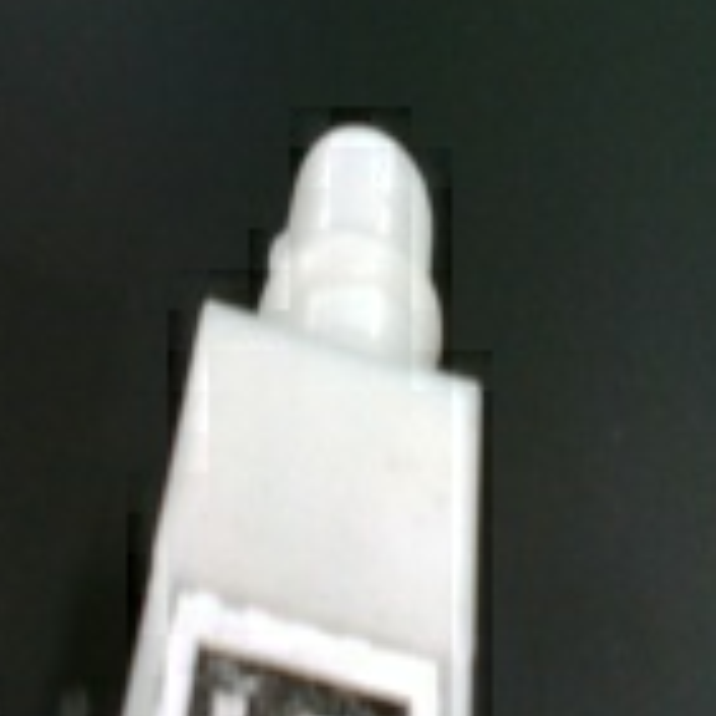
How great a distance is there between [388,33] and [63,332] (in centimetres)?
6.5

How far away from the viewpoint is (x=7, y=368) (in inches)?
4.52

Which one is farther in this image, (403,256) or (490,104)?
(490,104)

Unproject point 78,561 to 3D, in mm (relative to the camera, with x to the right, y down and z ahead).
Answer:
(-36, 15, 106)

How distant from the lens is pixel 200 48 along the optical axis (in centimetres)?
14.2

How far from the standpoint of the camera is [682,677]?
0.108m

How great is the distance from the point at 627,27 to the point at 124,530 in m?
0.107

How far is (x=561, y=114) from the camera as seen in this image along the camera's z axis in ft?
0.473

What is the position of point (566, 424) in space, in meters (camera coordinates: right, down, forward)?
(0.031, 0.006, 0.120)

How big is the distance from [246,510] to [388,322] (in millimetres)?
23

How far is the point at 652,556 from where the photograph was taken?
114 mm

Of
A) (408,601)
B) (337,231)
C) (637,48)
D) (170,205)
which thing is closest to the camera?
(408,601)

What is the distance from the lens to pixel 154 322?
0.394 ft

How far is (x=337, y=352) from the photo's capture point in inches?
3.22

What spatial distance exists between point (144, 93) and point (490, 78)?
0.200 feet

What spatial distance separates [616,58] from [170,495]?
0.108 metres

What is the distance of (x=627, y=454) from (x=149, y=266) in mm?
74

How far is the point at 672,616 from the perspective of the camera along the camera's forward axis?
0.111 metres

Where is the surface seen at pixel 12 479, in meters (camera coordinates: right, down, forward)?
(-0.046, 0.009, 0.109)

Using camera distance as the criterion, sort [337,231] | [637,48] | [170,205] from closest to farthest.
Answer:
[337,231] → [170,205] → [637,48]

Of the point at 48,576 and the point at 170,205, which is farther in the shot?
the point at 170,205

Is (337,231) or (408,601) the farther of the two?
(337,231)

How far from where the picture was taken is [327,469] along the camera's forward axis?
7.7cm
